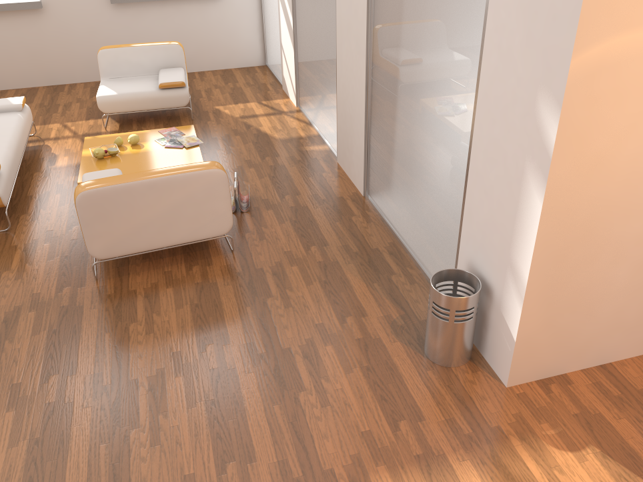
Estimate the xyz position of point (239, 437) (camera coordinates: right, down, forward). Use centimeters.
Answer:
(-37, 90, 270)

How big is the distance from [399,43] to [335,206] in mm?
1408

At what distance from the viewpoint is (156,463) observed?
2.59 metres

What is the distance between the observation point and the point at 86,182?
3502mm

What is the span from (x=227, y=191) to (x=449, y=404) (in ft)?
6.14

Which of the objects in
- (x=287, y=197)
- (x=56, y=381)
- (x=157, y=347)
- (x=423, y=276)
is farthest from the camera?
(x=287, y=197)

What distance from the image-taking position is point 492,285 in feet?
9.51

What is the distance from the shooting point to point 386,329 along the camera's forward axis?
3.32 metres

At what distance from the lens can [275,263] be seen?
12.8 ft

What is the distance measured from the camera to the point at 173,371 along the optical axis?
3076mm

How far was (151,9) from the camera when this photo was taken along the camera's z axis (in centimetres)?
729

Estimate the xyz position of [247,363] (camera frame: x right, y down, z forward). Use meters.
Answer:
(-0.39, 0.64, 3.11)

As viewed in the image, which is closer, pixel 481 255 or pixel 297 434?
pixel 297 434

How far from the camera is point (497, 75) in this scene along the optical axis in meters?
2.56

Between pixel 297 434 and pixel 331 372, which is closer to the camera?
pixel 297 434

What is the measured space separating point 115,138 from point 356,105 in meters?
2.37

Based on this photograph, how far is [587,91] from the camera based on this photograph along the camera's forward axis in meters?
2.17

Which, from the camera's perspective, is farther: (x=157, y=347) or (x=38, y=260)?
(x=38, y=260)

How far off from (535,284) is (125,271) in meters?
2.55

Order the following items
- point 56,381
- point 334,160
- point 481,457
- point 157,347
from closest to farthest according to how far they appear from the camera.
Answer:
point 481,457
point 56,381
point 157,347
point 334,160

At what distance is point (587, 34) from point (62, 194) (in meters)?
4.14

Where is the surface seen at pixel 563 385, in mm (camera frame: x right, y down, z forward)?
(1201, 717, 2934)

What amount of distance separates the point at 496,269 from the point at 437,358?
571mm
